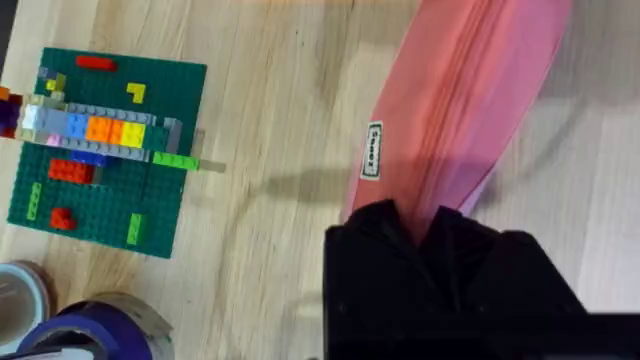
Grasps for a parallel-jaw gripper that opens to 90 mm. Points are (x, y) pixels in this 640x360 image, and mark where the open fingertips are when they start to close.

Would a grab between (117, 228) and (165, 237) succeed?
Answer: Yes

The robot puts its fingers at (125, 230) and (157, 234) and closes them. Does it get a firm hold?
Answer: Yes

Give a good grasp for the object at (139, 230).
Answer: [[126, 224], [158, 232]]

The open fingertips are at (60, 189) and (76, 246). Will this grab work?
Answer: Yes

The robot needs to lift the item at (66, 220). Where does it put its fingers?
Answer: [[64, 241], [72, 196]]

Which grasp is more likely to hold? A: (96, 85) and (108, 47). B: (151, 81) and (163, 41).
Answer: A

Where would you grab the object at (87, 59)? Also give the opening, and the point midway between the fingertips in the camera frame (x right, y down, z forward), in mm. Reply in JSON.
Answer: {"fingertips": [[98, 84], [104, 49]], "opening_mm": 31, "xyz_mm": [-187, -101, 315]}

